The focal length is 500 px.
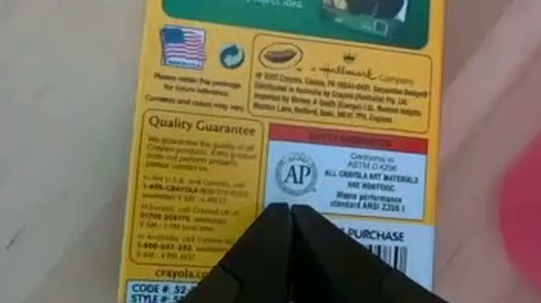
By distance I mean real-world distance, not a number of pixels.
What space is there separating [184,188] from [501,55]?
7.6cm

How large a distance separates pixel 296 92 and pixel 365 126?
0.65 inches

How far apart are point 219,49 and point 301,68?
17 mm

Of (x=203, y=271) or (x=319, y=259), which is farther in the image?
(x=203, y=271)

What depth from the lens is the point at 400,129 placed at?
0.357 ft

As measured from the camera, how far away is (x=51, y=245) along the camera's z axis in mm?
95

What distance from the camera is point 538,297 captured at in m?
0.119

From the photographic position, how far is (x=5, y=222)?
94mm

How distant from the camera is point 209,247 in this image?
0.100 meters

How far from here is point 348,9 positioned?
0.106 meters

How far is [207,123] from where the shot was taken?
0.100m

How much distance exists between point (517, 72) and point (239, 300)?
8.8 centimetres

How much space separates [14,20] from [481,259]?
0.365 feet

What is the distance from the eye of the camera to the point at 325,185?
0.105m

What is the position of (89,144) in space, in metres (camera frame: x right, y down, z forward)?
(-0.036, -0.001, 0.096)

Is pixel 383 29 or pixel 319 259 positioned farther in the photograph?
pixel 383 29

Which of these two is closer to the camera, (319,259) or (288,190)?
(319,259)

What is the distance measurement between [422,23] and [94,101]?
0.234ft

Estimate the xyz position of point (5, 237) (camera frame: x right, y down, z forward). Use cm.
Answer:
(-5.2, 1.7, 9.4)

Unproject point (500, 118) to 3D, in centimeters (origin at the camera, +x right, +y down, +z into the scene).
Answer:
(5.1, -0.7, 11.4)

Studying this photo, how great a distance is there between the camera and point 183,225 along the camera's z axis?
9.9cm
